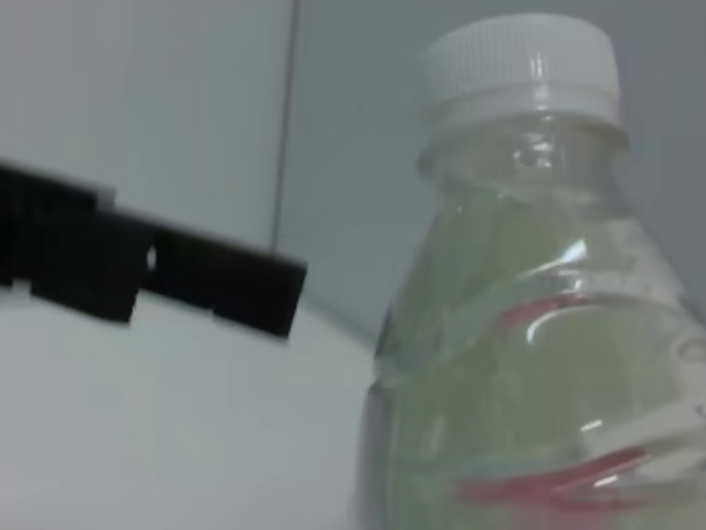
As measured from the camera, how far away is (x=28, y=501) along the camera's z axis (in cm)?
50.3

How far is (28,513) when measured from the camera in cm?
49.3

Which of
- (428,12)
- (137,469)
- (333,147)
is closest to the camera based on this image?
(137,469)

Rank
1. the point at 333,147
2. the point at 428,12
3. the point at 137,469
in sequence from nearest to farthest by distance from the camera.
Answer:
the point at 137,469, the point at 428,12, the point at 333,147

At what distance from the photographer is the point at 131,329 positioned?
2.308 ft

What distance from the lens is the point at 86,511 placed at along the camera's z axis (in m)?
0.501

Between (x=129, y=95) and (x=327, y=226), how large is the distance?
159mm

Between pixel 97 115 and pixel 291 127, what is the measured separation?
0.464 feet

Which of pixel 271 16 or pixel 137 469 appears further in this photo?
pixel 271 16

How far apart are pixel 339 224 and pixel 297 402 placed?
19.5 centimetres

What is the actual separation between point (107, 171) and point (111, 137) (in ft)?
0.076

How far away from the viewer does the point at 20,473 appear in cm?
52.4

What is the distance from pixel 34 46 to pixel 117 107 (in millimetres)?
70

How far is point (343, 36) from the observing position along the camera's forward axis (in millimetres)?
774

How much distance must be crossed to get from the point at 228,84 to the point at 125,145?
0.272 feet

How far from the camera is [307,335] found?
0.731 meters

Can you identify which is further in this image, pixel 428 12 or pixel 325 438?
pixel 428 12

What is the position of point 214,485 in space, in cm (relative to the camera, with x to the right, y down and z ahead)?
(-6.2, 9.9, 53.7)

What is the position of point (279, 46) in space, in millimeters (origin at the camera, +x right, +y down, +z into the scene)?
(-50, -151, 819)

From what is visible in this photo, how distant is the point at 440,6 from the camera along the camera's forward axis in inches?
27.30

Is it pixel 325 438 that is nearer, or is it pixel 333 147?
pixel 325 438

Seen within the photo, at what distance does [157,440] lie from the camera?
0.572m

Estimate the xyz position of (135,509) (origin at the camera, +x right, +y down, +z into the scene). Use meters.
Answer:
(-0.093, 0.104, 0.509)
